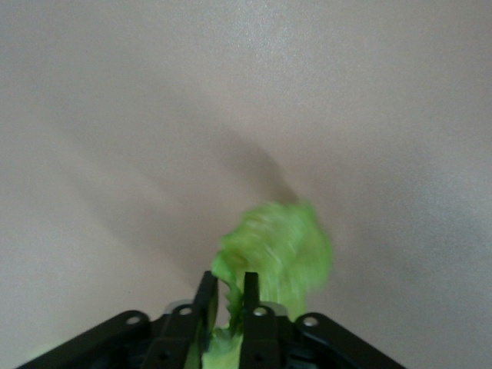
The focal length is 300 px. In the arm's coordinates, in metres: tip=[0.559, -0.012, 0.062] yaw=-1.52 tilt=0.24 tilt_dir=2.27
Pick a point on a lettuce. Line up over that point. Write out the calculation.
Lettuce: pixel (279, 242)
Spot straight below the gripper: (229, 300)
Offset right in the picture: about 0.024 m
Offset up in the picture: about 0.021 m
Picture right, in the arm's axes = (cos(yaw), sin(yaw)) = (cos(-1.52), sin(-1.52)) = (0.051, -0.999)
Picture up, in the arm's axes = (-sin(yaw), cos(yaw)) = (0.999, 0.051)
Move = offset right * picture right + offset up * picture up = 0.024 * (0.051, -0.999) + 0.021 * (0.999, 0.051) = (0.022, -0.023) m
New position = tip + move = (0.559, -0.012) + (0.022, -0.023) = (0.581, -0.035) m
Distance to move = sqrt(0.022^2 + (-0.023)^2) = 0.032 m
Lined up before the move (within 0.02 m)? 0.032 >= 0.02, so no
